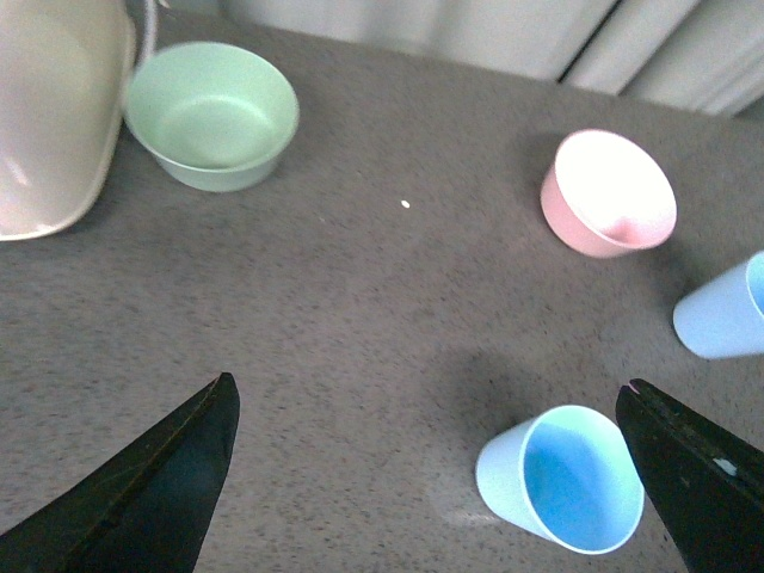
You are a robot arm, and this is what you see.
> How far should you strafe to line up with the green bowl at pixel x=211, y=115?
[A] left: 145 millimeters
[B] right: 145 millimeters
[A]
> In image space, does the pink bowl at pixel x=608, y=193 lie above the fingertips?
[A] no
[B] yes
[B]
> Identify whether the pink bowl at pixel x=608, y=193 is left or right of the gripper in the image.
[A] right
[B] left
[A]
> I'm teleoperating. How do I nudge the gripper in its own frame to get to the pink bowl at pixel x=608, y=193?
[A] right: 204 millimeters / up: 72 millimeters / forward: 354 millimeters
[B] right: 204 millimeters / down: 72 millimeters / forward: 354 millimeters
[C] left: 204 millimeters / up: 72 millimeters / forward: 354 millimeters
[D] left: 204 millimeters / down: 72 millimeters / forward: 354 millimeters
[B]
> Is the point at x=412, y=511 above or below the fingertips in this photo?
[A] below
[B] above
[A]
